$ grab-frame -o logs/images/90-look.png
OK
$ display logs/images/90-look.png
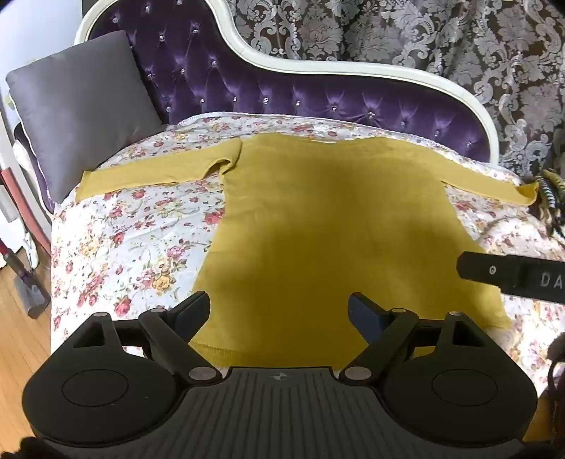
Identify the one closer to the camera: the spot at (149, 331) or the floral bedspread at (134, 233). the spot at (149, 331)
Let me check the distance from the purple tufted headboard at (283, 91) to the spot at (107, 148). approx. 48.5 cm
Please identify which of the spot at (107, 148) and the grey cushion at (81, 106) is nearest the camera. the grey cushion at (81, 106)
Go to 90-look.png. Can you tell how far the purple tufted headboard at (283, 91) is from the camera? approx. 65.6 cm
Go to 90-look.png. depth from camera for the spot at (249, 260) approx. 30.0 cm
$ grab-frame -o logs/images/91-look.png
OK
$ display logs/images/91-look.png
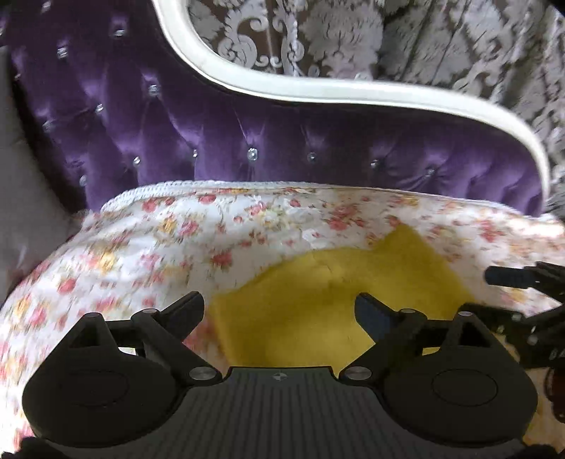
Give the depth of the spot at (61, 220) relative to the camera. approx. 27.5 cm
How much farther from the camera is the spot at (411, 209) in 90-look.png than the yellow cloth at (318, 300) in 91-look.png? 16.5 cm
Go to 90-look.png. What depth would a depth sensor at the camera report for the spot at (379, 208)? approx. 39.0 cm
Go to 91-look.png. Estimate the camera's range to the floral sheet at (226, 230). approx. 31.6 cm
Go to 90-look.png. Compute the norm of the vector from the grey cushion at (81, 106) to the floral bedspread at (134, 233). approx. 38.2 cm
